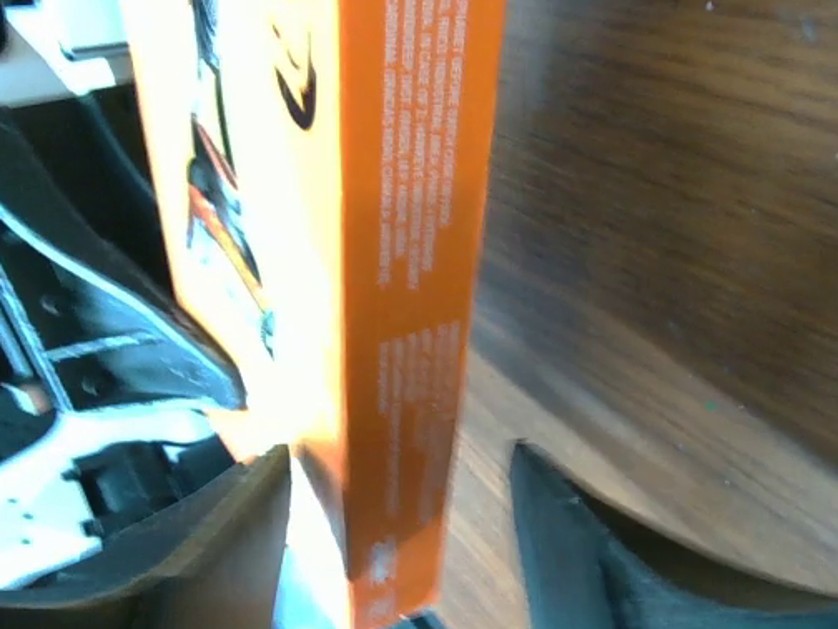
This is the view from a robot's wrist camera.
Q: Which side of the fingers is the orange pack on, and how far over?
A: 10 mm to the left
